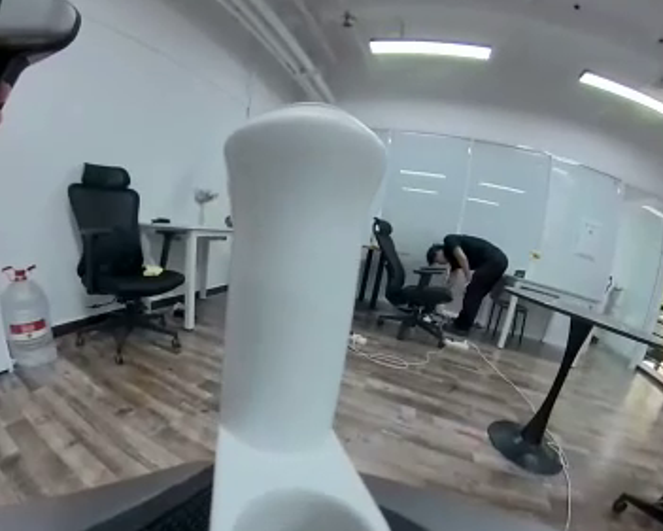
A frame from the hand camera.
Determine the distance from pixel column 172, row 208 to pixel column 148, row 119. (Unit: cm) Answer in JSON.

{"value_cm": 72.6}

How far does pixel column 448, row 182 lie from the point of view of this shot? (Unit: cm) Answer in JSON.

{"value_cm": 372.5}

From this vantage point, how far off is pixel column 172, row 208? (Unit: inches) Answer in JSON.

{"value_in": 84.5}

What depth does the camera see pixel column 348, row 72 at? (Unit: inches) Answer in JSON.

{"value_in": 154.9}

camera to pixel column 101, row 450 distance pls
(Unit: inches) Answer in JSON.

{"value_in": 24.7}

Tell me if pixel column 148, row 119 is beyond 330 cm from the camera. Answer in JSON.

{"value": false}

